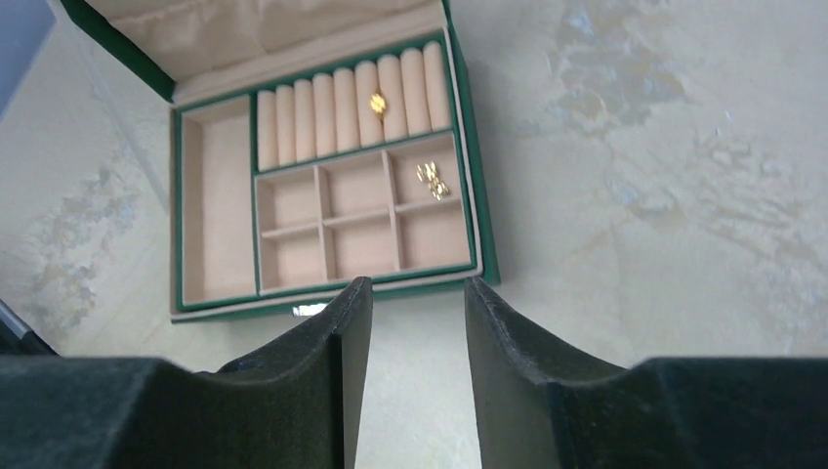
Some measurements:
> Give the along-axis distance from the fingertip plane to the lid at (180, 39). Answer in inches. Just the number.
8.3
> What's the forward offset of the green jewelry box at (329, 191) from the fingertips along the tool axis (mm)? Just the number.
130
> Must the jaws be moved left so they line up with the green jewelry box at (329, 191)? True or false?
true
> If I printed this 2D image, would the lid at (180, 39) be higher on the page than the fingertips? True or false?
true
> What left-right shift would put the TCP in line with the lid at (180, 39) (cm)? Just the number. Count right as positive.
-16.7
